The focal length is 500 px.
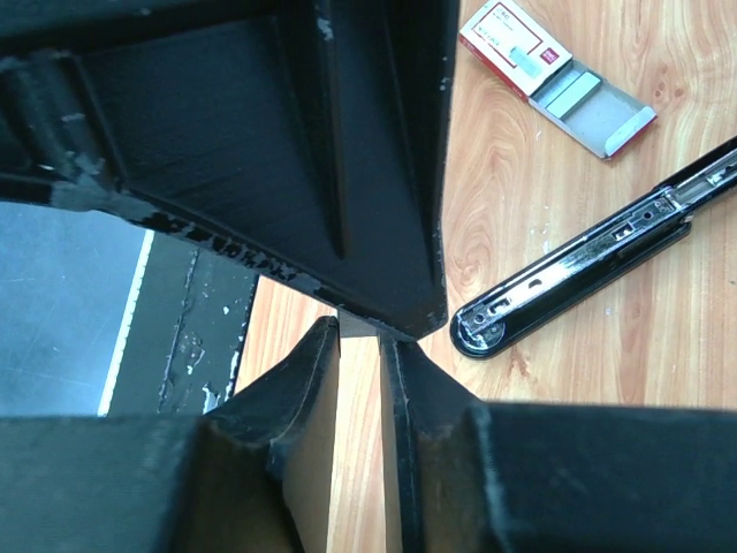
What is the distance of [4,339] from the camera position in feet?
1.592

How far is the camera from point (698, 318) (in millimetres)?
278

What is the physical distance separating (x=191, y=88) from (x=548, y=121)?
1.027ft

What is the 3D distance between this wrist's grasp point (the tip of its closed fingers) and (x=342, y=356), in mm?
207

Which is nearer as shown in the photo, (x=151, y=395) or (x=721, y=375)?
(x=721, y=375)

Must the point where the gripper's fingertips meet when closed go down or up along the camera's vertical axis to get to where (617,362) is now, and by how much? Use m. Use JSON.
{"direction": "down", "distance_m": 0.032}

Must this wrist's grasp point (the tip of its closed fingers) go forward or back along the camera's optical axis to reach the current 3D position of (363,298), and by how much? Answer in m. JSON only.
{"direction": "back", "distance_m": 0.046}

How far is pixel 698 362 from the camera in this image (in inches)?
10.77

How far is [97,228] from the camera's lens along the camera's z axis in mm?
472

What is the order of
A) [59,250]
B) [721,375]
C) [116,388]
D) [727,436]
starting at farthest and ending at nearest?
[59,250] → [116,388] → [721,375] → [727,436]

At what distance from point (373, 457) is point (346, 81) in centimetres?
28.5

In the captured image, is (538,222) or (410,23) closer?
(410,23)

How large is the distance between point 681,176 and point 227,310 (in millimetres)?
322

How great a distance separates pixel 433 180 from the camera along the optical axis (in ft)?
0.328

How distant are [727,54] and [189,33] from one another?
0.356 meters

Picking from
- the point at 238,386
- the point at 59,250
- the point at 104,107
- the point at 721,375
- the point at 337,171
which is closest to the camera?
the point at 104,107

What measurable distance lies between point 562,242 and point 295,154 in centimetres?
26.6

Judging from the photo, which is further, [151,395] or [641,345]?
[151,395]

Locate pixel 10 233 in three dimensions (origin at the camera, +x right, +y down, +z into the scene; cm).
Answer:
(-39.0, -4.7, 52.4)

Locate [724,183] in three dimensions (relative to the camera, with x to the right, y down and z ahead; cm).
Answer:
(19.1, -5.0, 26.7)

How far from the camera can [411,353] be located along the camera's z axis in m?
0.113

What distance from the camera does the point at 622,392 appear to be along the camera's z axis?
0.284 meters

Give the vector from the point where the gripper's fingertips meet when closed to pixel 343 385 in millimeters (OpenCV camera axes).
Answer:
(-8, 59, 197)

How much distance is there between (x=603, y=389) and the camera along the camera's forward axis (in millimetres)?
287

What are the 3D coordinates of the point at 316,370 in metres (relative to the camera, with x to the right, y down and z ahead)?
(-0.011, 0.019, 0.101)

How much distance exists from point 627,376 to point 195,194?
0.280 metres

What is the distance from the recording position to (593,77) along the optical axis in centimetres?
32.5
